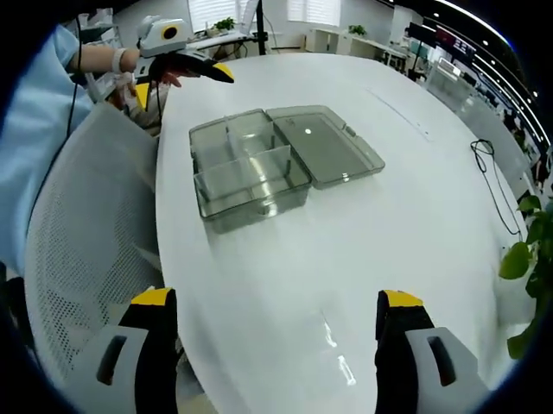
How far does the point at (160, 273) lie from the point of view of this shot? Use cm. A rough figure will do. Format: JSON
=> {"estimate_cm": 20}
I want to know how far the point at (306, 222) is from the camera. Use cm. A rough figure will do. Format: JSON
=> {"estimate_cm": 21}
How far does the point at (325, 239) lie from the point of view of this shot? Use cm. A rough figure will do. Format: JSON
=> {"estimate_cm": 20}
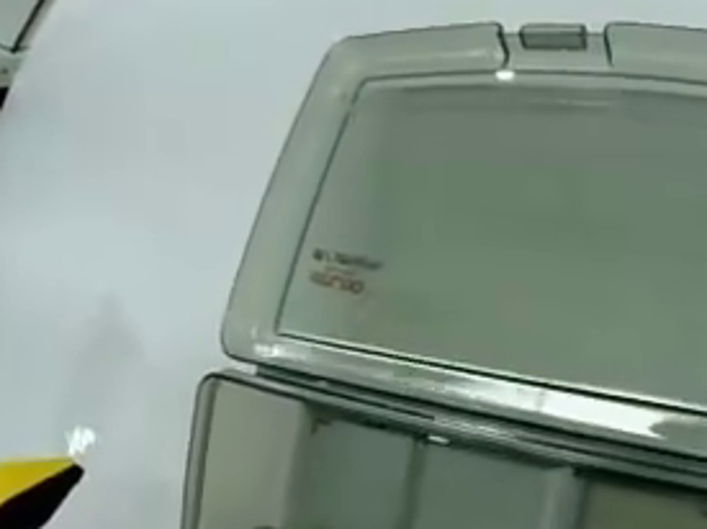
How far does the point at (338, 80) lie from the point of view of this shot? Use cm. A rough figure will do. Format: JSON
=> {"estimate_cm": 19}
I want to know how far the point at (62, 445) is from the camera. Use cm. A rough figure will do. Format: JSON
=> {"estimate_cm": 30}
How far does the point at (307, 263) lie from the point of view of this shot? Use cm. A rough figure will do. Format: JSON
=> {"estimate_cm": 17}
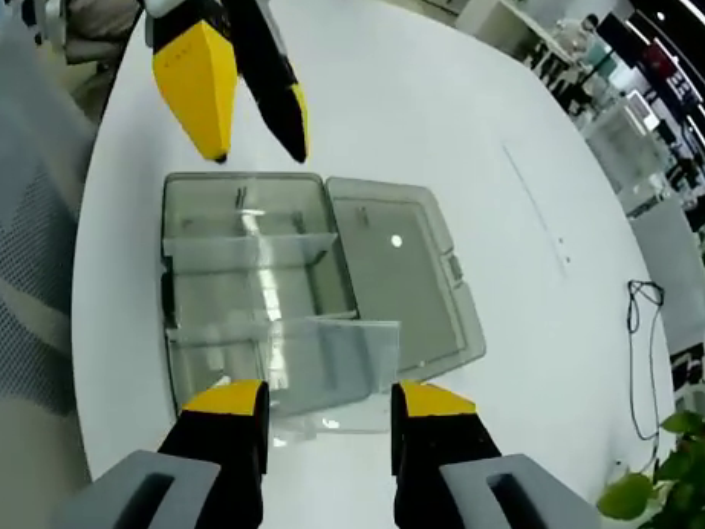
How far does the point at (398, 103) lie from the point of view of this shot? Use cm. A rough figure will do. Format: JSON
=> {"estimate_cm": 42}
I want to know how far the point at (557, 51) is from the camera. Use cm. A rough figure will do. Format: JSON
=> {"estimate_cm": 243}
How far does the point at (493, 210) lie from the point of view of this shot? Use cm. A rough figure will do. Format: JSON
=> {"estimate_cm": 40}
